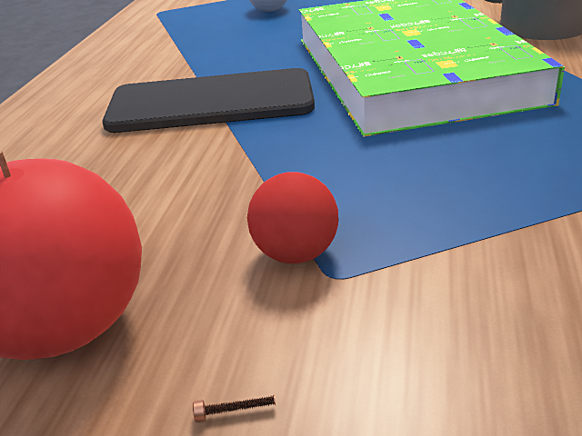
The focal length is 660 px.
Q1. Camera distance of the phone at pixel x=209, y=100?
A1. 46.2 centimeters

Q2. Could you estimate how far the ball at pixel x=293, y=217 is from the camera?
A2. 28.6 centimeters

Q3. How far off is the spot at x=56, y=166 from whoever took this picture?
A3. 25.6 centimeters

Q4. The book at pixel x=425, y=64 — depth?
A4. 43.7 centimeters

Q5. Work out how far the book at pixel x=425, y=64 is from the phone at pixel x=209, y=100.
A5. 15.0 centimeters

